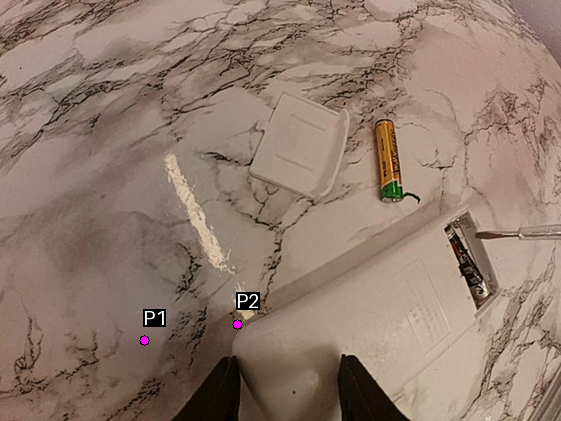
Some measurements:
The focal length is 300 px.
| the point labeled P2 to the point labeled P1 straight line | 37 mm |
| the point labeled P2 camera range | 108 mm |
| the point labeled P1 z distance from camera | 98 mm |
